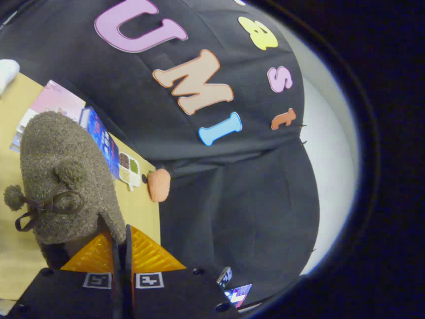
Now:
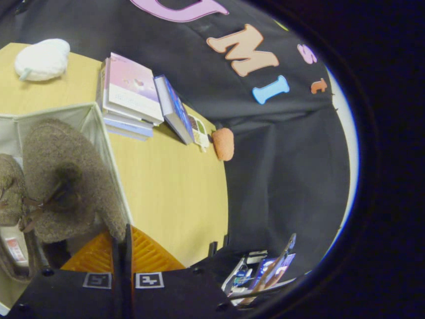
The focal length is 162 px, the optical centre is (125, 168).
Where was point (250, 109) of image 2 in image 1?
[195, 151]
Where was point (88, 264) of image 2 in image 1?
on the gripper
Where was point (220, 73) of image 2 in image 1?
[165, 110]
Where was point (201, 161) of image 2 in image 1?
[129, 200]
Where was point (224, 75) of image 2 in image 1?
[170, 112]
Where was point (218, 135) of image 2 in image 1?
[153, 176]
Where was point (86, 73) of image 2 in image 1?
[25, 96]
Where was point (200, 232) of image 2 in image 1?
hidden
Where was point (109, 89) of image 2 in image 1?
[25, 114]
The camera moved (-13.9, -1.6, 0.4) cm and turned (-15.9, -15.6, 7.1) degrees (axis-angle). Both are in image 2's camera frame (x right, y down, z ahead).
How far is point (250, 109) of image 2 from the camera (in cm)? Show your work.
Match in image 1: (195, 151)
Lens distortion: too large to triangulate
Depth ≈ 76.3 cm
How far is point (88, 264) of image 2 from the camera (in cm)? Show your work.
Match in image 1: it moves with the camera, so can't triangulate
Depth ≈ 8.2 cm
